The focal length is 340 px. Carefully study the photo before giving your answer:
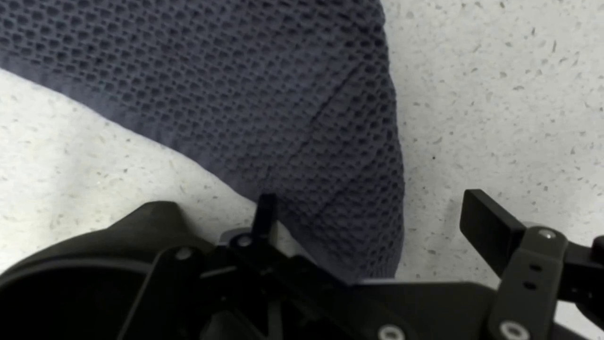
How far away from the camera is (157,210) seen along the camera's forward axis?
170mm

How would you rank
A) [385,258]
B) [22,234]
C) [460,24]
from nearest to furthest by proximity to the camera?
[460,24]
[385,258]
[22,234]

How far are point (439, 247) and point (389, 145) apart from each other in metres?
0.078

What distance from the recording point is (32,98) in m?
0.155

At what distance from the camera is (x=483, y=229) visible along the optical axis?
0.140 metres

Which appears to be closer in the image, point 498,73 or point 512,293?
point 512,293

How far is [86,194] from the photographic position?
0.177m

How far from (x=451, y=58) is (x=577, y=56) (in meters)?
0.052

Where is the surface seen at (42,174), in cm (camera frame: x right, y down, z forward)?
(-13.1, 0.4, 17.2)

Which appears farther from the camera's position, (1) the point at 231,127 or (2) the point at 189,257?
(1) the point at 231,127

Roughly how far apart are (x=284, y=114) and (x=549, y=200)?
14.1cm

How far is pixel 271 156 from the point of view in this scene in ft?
0.512

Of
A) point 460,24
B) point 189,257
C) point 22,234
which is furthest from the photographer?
point 22,234

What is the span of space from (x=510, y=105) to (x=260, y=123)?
111 mm

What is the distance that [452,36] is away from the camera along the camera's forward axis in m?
0.141

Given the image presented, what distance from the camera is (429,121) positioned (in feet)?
0.516

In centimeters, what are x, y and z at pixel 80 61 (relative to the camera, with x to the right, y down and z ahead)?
(-9.4, -4.4, 14.4)

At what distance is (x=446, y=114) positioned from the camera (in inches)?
6.14

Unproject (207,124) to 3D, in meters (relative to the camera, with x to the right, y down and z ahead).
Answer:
(-0.044, -0.019, 0.155)

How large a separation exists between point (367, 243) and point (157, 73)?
0.121 m

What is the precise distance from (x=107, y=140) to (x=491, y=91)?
0.177 m

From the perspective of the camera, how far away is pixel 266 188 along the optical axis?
0.163 meters
